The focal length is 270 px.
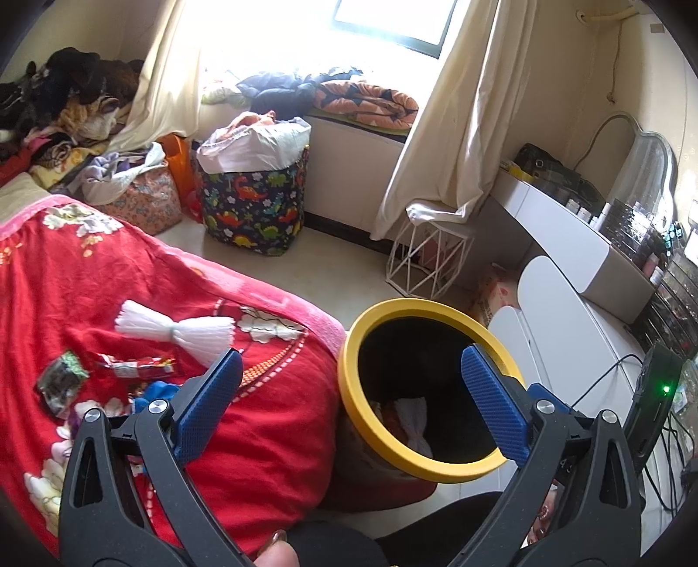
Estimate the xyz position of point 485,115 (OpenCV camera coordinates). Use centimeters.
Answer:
(56.1, -66.4, 85.2)

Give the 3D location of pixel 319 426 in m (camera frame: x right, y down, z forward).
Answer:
(-0.031, 0.156, 0.249)

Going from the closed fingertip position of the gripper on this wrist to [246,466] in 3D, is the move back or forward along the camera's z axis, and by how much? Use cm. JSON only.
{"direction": "forward", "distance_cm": 4.3}

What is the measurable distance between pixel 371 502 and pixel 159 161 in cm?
156.6

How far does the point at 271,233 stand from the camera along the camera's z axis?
117.4 cm

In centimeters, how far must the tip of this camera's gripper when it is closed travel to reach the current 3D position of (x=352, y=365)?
15.3

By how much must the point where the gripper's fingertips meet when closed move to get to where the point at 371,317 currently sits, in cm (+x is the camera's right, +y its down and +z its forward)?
(2.8, 1.7, 21.2)

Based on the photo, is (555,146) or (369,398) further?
(555,146)

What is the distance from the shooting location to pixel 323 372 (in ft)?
0.97

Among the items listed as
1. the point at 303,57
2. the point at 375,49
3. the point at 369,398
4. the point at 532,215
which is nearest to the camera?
the point at 369,398

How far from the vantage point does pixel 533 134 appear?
99.8 centimetres

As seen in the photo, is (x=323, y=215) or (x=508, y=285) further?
(x=323, y=215)

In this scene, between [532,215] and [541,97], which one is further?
[541,97]

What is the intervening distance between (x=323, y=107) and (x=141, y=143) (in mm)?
1031

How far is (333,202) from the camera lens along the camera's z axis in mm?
1448

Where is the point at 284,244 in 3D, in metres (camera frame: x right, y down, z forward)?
(-0.313, -0.161, 1.262)

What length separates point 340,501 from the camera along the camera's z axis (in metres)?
0.34

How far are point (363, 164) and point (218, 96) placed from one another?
991mm

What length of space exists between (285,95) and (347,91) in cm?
31.4

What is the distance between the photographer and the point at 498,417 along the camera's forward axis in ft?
0.24

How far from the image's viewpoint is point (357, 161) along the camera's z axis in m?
1.30

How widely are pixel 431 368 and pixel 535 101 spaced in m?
1.40

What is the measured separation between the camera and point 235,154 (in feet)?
2.95

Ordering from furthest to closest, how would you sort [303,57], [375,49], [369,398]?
[375,49]
[303,57]
[369,398]

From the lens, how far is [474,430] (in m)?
0.33

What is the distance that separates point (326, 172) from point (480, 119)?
2.691ft

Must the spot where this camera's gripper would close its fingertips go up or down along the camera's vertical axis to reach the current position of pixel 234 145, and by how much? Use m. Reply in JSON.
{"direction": "up", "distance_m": 0.546}
